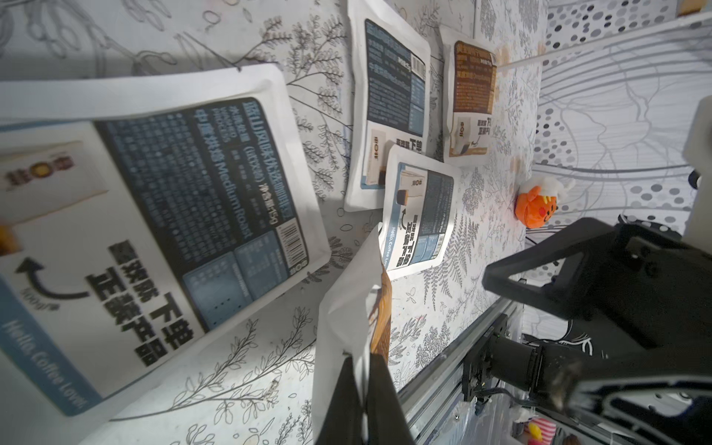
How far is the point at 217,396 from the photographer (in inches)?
4.68

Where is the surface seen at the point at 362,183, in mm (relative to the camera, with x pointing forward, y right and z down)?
(164, 2, -25)

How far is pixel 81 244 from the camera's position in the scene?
0.243 ft

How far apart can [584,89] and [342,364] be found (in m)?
0.770

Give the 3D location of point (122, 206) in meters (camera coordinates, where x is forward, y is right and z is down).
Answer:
(0.079, -0.075, -0.005)

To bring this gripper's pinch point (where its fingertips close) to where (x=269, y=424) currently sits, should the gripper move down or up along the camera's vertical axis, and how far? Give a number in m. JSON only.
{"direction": "down", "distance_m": 0.055}

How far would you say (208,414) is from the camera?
0.382ft

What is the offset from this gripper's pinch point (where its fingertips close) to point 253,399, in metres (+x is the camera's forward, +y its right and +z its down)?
(0.037, -0.056, 0.037)

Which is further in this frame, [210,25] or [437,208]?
[437,208]

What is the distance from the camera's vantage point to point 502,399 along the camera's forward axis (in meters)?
0.567

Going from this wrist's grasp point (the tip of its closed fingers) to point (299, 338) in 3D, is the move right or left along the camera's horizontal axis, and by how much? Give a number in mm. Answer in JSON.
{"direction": "left", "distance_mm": 36}

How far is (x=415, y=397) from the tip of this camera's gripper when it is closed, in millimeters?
219

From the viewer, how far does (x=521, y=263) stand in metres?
0.151

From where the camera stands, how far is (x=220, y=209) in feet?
0.327

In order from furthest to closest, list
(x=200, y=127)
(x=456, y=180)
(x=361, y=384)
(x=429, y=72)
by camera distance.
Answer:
(x=456, y=180), (x=429, y=72), (x=200, y=127), (x=361, y=384)

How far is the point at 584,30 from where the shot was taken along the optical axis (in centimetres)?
55.5

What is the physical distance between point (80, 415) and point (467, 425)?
47.0 centimetres

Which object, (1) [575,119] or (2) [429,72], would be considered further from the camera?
(1) [575,119]

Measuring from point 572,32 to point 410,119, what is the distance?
26.27 inches

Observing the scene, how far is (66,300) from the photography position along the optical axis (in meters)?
0.073

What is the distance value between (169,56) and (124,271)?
7.4 centimetres

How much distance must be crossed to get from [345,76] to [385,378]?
6.01 inches

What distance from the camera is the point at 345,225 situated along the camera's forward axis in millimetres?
168

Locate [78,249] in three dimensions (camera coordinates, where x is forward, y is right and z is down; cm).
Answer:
(7.4, -8.3, 0.7)

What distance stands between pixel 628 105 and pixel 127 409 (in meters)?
0.823

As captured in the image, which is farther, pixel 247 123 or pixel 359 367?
pixel 247 123

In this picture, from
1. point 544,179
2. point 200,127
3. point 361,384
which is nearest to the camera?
point 361,384
